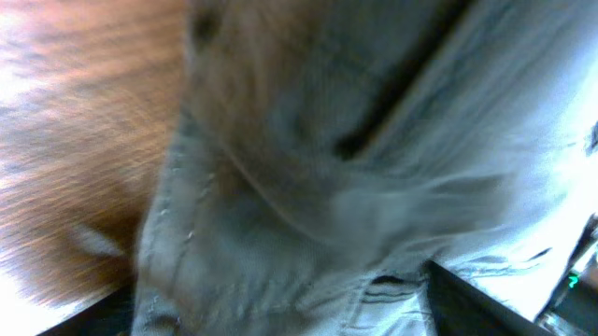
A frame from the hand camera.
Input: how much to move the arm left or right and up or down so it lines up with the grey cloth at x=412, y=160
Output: It needs 4 centimeters to the right and 3 centimeters up.
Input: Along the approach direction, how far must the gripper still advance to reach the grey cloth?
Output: 3 centimeters or so.
